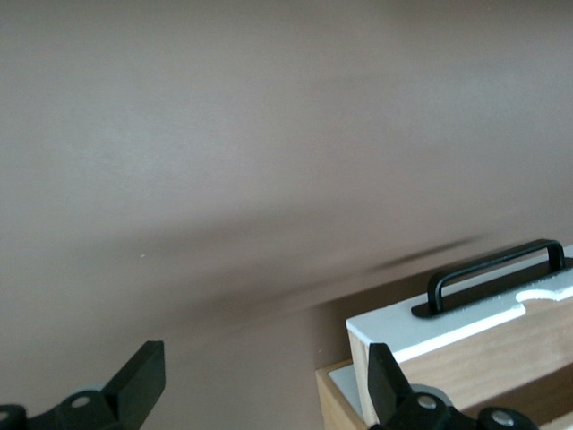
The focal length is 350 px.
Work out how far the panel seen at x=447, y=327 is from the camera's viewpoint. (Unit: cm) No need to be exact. approximately 30 cm
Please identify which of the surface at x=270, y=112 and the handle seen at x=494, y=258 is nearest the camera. the handle seen at x=494, y=258
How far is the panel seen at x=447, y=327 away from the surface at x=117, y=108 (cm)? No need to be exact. approximately 39 cm
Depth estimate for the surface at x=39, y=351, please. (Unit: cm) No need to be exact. approximately 37 cm
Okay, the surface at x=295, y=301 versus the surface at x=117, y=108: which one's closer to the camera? the surface at x=117, y=108
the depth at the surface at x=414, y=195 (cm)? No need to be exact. approximately 49 cm
